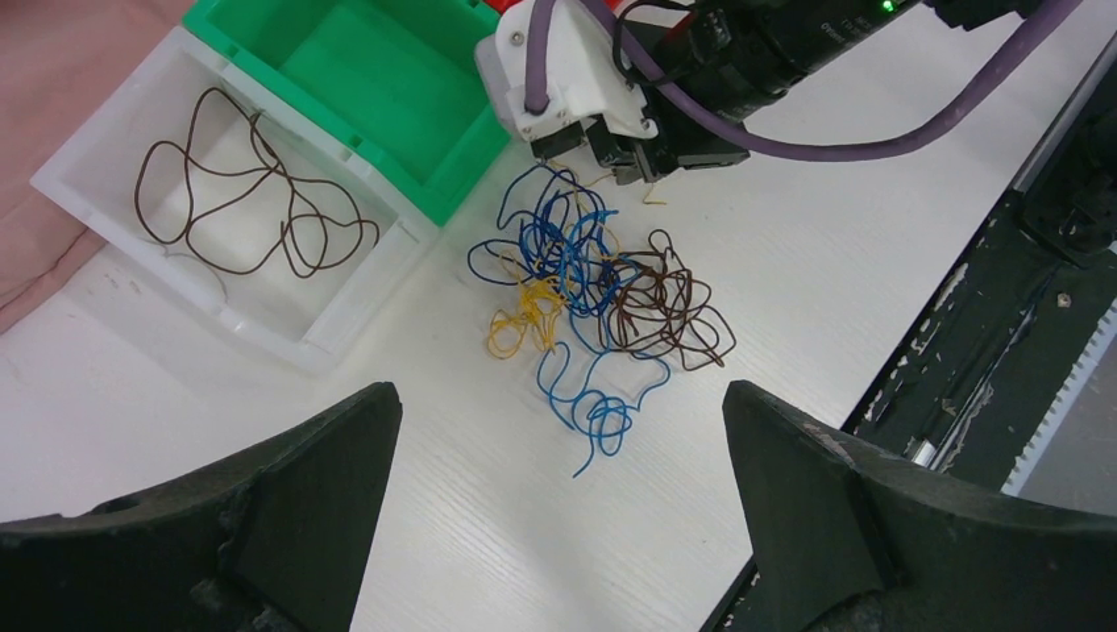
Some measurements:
Q: Does the white bin seen at [323, 321] measure under 7.1 cm across?
A: no
Q: Which side of the image would the white bin seen at [323, 321] move toward on its way to the pink cloth seen at [75, 42], the left or the right?
A: left
Q: Which direction on screen, down or up, brings the white bin seen at [323, 321] to the pink cloth seen at [75, 42]?
A: up
